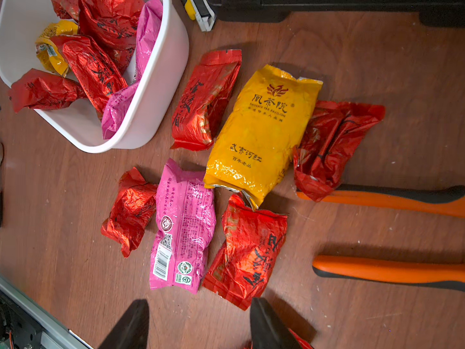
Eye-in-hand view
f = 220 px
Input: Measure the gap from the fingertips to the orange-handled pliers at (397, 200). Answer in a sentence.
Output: The fingertips are 15.3 centimetres from the orange-handled pliers at (397, 200).
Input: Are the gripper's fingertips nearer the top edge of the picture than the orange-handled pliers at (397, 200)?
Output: No.
